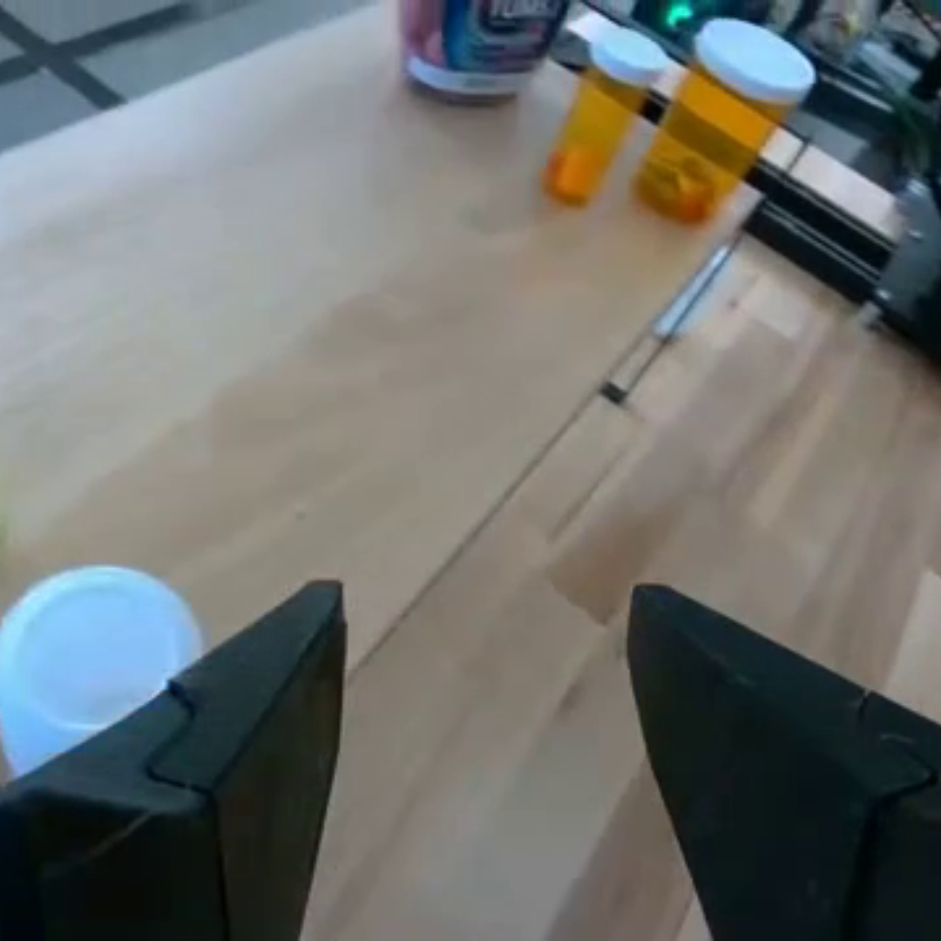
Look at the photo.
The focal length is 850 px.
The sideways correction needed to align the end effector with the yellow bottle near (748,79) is 10 cm to the right.
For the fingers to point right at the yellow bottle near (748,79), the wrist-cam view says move up.
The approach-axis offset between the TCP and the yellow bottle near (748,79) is 24 cm.
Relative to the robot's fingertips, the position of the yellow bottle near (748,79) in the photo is higher.
